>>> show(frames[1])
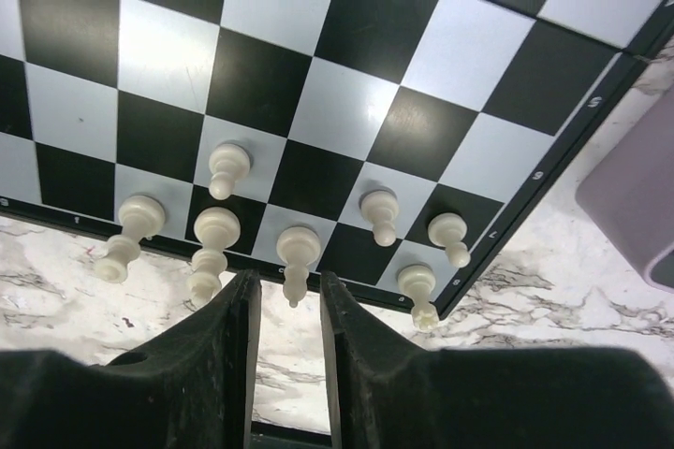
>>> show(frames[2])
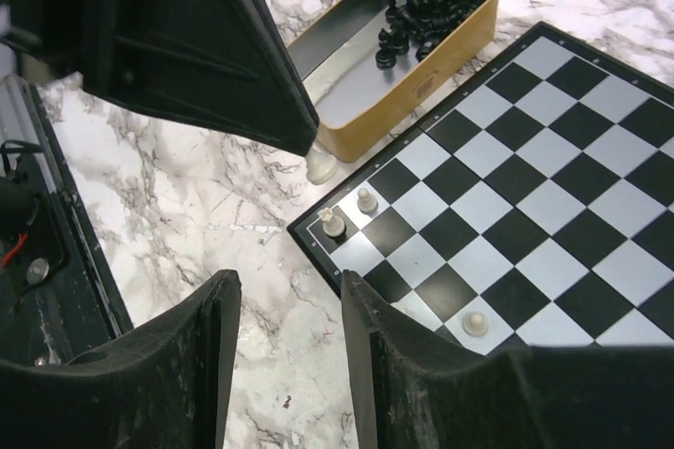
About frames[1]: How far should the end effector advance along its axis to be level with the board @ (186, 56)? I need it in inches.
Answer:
2.0
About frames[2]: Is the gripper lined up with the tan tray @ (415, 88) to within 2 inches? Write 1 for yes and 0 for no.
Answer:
0
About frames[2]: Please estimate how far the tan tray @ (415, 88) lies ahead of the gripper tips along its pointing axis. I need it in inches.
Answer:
9.1
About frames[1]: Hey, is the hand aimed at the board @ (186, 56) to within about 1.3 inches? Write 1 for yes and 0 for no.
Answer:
0
